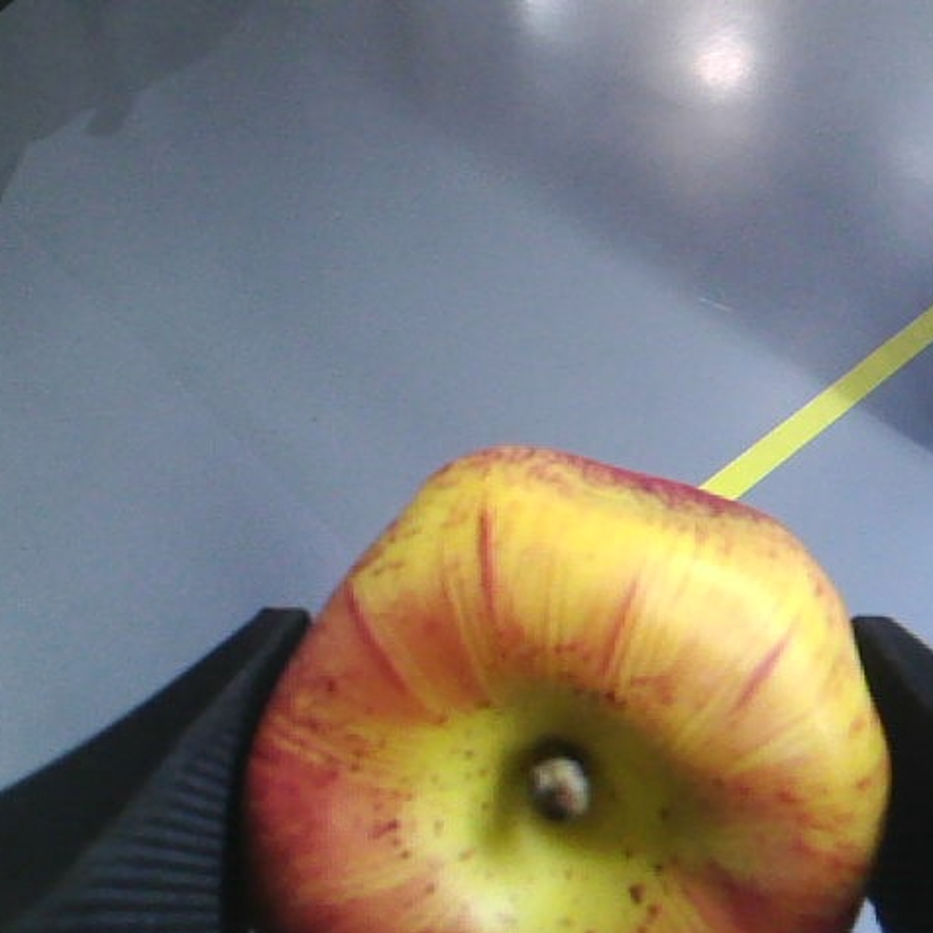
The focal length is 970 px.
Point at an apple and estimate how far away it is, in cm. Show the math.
Location: (572, 715)
Edges: (272, 694), (867, 694)
Size in pixels = 867 - 272 = 595 px
Actual size ≈ 6.2 cm
Distance = focal length × actual size / size in pixels = 970 × 6.2 / 595 = 10.1 cm
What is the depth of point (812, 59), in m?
2.496
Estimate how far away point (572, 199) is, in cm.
203.1
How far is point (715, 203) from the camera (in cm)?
203.0
